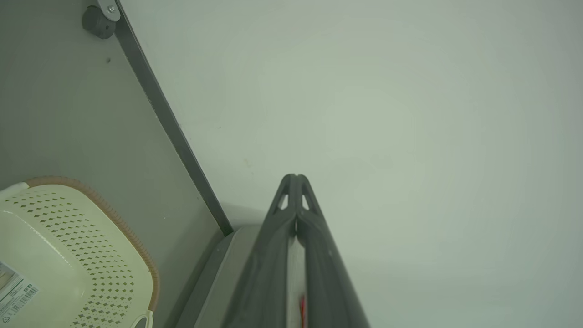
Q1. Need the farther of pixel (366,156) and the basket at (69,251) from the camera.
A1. Pixel (366,156)

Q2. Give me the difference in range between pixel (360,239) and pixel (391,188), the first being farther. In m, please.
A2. About 0.133m

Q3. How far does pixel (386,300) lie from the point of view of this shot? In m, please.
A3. About 0.971m

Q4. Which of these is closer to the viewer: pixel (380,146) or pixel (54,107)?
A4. Pixel (54,107)

